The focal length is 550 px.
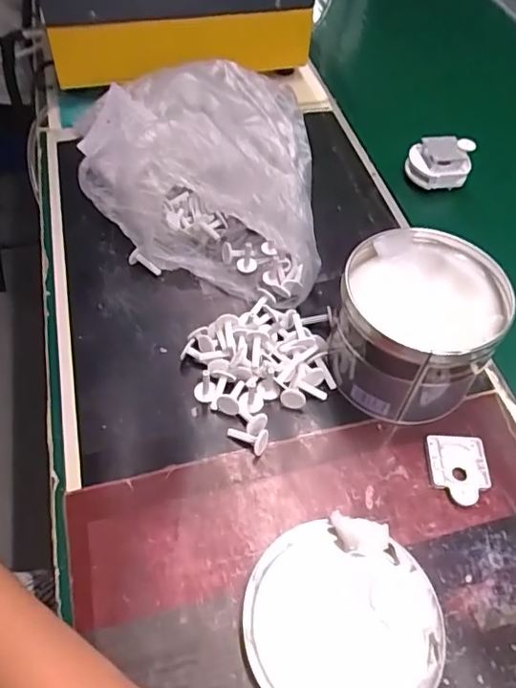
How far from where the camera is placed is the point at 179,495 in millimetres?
417

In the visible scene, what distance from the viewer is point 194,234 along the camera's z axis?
559mm

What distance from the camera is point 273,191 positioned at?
0.515m

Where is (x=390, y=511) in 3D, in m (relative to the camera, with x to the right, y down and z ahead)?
(0.100, 0.127, 0.418)

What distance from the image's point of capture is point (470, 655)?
363 millimetres

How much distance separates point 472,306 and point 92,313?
343mm

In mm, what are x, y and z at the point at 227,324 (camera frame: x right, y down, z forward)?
(-27, -17, 491)

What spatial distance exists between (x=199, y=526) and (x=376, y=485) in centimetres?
13.9

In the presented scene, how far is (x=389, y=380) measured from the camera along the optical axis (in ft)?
1.390

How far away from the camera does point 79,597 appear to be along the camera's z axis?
0.377 m

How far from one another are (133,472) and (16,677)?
0.156m

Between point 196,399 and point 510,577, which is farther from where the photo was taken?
point 196,399

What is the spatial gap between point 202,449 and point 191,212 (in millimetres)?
271

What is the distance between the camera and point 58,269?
56.2 cm

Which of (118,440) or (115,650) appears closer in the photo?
(115,650)

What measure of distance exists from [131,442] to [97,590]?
111 millimetres

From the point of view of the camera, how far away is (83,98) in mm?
677

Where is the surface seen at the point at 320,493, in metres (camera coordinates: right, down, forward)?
(0.048, 0.114, 0.421)

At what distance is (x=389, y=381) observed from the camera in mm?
424

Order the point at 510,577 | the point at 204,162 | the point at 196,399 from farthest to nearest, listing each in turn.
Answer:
the point at 204,162, the point at 196,399, the point at 510,577

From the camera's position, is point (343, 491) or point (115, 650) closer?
point (115, 650)

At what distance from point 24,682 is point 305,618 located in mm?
175

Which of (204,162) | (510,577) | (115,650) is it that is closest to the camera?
(115,650)
